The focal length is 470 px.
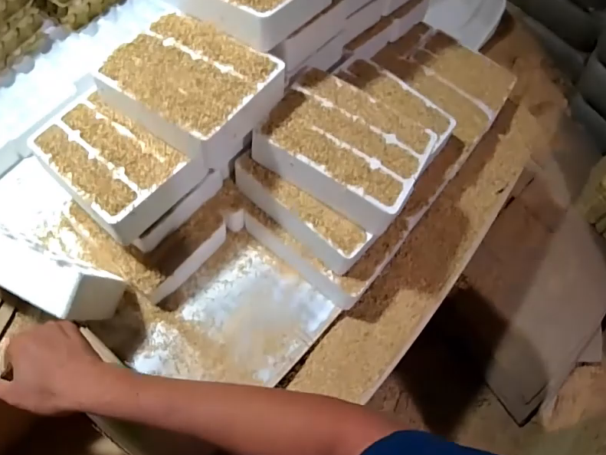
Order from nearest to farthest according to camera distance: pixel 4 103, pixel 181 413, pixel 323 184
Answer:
pixel 181 413, pixel 323 184, pixel 4 103

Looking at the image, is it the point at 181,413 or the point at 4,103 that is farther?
the point at 4,103

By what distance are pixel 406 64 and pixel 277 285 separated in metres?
0.580

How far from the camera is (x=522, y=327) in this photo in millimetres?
1398

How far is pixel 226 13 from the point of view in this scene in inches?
24.77

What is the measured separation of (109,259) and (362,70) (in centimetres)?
57.3

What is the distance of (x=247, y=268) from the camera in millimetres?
809

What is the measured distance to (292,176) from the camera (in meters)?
0.706

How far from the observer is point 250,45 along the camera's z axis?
65.9cm

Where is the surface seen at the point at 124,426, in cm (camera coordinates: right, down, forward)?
(-20.4, 24.0, 49.7)

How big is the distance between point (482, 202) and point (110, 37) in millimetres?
913

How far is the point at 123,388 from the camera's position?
1.218 ft

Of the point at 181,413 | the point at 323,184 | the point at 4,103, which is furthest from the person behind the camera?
the point at 4,103

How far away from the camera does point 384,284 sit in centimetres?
83.8

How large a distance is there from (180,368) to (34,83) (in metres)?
0.709

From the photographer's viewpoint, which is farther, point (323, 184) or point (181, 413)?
point (323, 184)

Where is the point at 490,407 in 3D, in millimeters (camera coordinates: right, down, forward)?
(645, 570, 1389)

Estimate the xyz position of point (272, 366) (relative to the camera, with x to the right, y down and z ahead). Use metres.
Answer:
(-0.045, 0.223, 0.735)

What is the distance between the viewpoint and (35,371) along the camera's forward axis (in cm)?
36.1

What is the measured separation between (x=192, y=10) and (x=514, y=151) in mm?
762

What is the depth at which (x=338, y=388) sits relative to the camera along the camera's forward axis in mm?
743

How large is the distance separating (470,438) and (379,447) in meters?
1.262
